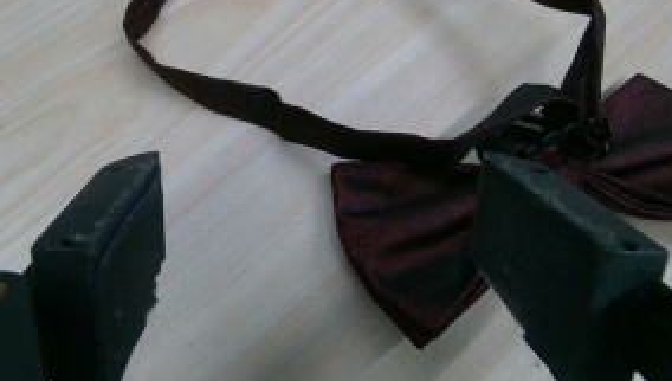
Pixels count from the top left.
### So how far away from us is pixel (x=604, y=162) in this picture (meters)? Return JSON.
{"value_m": 0.155}

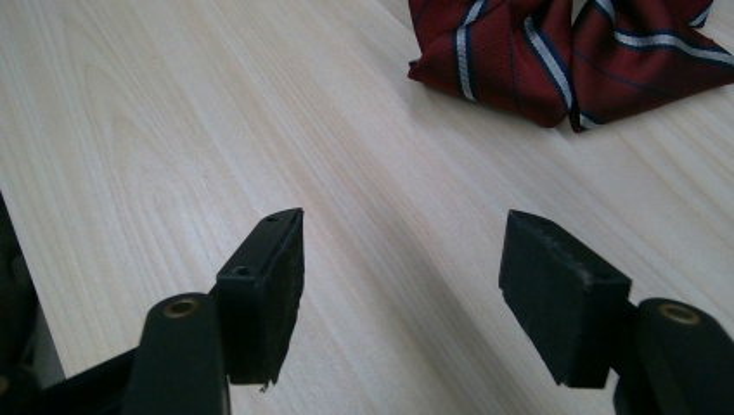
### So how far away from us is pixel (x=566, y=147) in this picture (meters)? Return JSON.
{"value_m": 0.158}

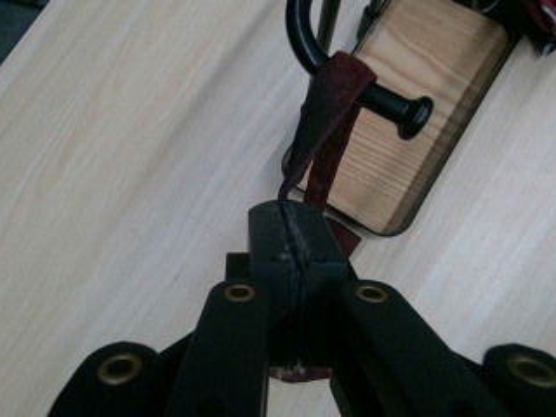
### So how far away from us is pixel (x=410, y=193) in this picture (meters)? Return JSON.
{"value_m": 0.285}

